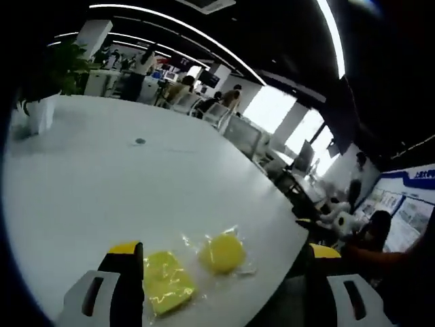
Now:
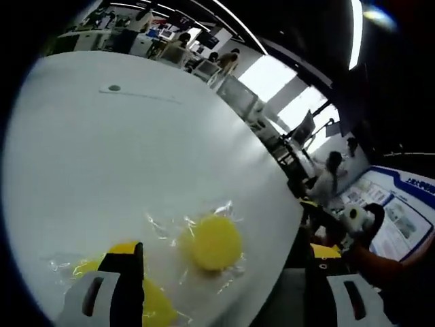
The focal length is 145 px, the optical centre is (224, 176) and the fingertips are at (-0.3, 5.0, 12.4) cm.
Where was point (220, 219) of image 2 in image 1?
[226, 236]
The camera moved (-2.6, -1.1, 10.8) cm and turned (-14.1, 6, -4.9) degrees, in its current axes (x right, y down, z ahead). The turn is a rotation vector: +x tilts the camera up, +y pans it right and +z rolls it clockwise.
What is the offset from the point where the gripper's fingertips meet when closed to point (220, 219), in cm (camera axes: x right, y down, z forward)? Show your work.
Same point in image 1: (226, 236)
Lens distortion: too large to triangulate
Estimated depth ≈ 18.8 cm
Right of the camera ≈ -0.6 cm
Down from the camera ≈ 5.8 cm
From the fingertips = (right, down, depth) - fingertips = (-0.6, 5.8, 18.8) - (-0.3, 5.0, 12.4) = (-0.3, 0.8, 6.4) cm
Between the fingers? no
